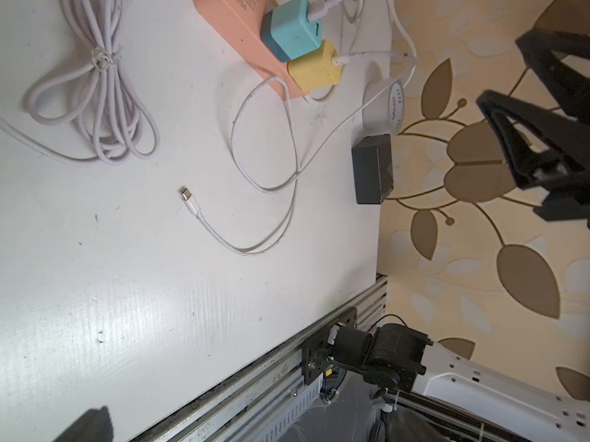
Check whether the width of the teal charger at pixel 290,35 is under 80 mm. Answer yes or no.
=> yes
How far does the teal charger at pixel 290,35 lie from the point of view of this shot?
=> It's 282 mm away.
